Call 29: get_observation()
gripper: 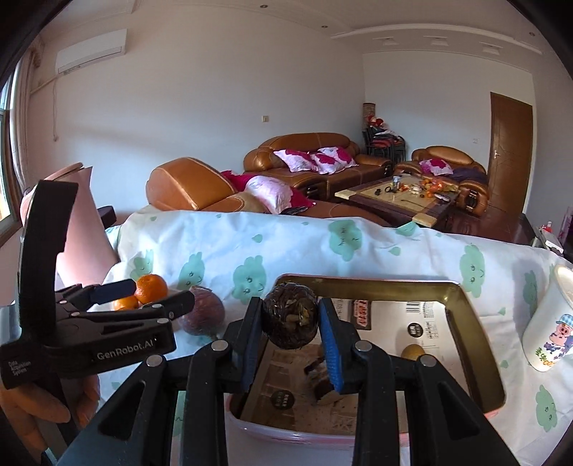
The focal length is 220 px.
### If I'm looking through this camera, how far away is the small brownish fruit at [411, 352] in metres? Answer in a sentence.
The camera sees the small brownish fruit at [411, 352] at a depth of 0.150 m.

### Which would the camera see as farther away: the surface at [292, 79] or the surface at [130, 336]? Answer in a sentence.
Looking at the surface at [292, 79] and the surface at [130, 336], the one further back is the surface at [292, 79].

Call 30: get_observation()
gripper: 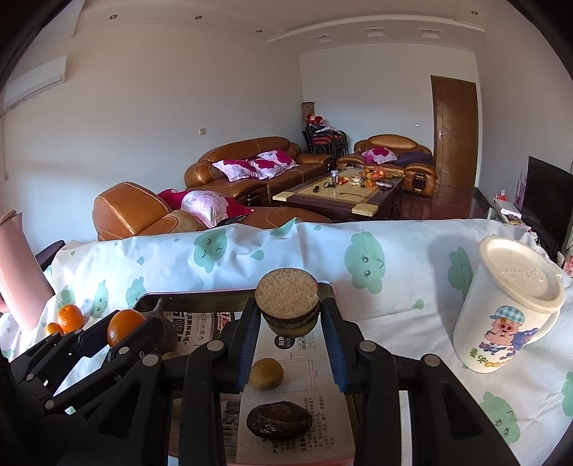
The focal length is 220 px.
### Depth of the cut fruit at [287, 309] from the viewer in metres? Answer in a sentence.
The photo places the cut fruit at [287, 309] at a depth of 0.104 m.

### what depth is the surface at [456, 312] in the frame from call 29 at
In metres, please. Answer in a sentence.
By my estimate, the surface at [456, 312] in the frame from call 29 is 0.179 m from the camera.

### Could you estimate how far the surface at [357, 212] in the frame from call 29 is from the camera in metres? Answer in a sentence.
The surface at [357, 212] in the frame from call 29 sits 1.419 m from the camera.

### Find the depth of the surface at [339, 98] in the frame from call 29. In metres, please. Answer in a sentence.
The surface at [339, 98] in the frame from call 29 sits 3.190 m from the camera.

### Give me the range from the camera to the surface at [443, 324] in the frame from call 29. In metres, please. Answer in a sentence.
The distance between the camera and the surface at [443, 324] in the frame from call 29 comes out to 0.188 m.

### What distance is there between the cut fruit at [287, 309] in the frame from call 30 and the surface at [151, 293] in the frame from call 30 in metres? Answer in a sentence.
Going straight from the cut fruit at [287, 309] in the frame from call 30 to the surface at [151, 293] in the frame from call 30 covers 0.170 m.

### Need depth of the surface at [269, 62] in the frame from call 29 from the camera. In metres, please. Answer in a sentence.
Looking through the camera, the surface at [269, 62] in the frame from call 29 is about 2.163 m away.

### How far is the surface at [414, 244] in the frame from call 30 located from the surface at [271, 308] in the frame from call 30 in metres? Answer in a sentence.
The straight-line distance between the surface at [414, 244] in the frame from call 30 and the surface at [271, 308] in the frame from call 30 is 0.189 m.

